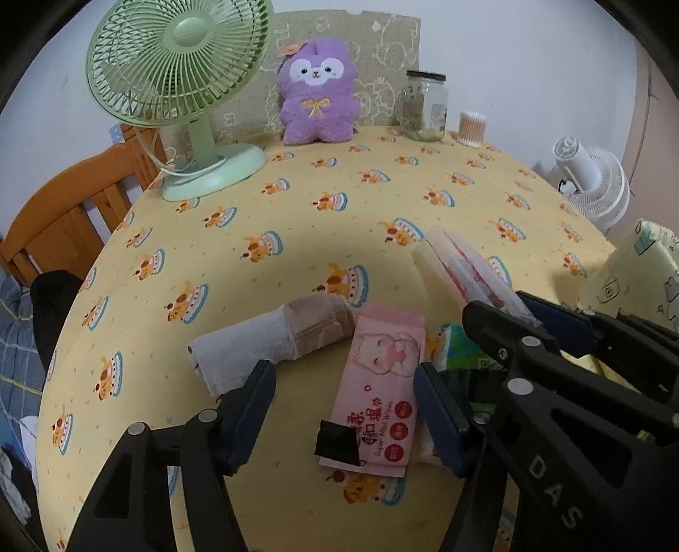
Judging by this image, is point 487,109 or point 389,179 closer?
point 389,179

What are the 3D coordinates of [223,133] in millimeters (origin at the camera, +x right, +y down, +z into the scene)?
(-245, -336, 419)

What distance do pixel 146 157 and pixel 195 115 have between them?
300mm

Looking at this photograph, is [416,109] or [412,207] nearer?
[412,207]

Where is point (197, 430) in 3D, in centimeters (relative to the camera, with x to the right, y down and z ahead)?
(-4.5, 4.1, 6.4)

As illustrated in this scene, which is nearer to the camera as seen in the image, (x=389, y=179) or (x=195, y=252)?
(x=195, y=252)

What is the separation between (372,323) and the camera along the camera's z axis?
14.6 centimetres

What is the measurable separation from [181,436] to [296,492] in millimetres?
65

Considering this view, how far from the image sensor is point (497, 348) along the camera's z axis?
0.087 metres

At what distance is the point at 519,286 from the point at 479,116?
0.412 meters

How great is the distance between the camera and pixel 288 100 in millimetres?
340

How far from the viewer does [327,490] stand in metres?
0.096

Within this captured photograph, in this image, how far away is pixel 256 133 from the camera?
1.435 ft

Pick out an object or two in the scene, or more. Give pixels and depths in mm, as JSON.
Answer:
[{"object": "rolled cloth", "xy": [263, 344], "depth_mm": 130}, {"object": "pink wipes pack", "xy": [377, 382], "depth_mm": 121}, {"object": "table", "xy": [296, 237], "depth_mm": 212}]

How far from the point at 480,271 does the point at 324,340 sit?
96mm

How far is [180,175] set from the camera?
264 mm

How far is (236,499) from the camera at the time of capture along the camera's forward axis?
0.294 ft

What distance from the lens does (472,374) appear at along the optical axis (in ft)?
0.340
